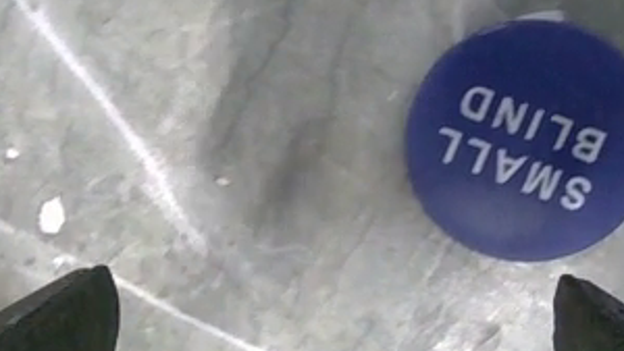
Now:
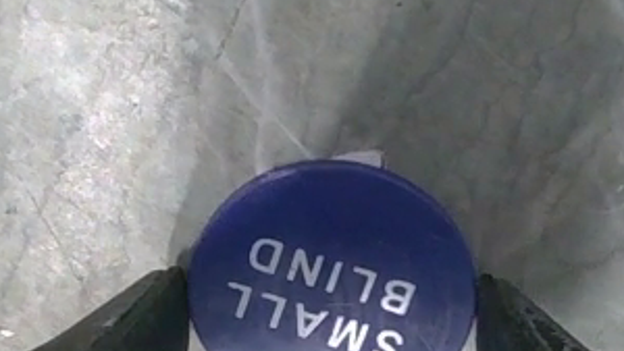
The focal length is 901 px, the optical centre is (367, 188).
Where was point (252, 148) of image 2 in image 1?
[451, 9]
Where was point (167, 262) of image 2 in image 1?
[370, 115]
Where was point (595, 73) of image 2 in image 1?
out of view
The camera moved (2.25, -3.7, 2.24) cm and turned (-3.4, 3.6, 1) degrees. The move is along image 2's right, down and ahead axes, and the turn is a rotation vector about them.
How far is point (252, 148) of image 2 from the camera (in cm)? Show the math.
Match in image 1: (451, 9)
Lens distortion: small
Corrected for the turn = (451, 9) rotated by (3.4, -3.6, -1) degrees = (391, -47)
Disparity in y = -47 − 148 = -195 px
Pixels from centre = -47 − 188 = -235 px
Depth = (focal length × move down − pixels from centre × move ahead) ÷ disparity = (901 × (-3.7) − (-235) × 2.24) ÷ (-195) = (-3333.7 − (-526.4)) ÷ (-195) = -2807.3 ÷ (-195) = 14.4 cm
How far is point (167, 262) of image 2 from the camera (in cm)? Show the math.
Match in image 1: (370, 115)
Lens distortion: small
Corrected for the turn = (370, 115) rotated by (3.4, -3.6, -1) degrees = (311, 61)
Disparity in y = 61 − 262 = -201 px
Pixels from centre = 61 − 188 = -127 px
Depth = (focal length × move down − pixels from centre × move ahead) ÷ disparity = (901 × (-3.7) − (-127) × 2.24) ÷ (-201) = (-3333.7 − (-284.48)) ÷ (-201) = -3049.22 ÷ (-201) = 15.2 cm
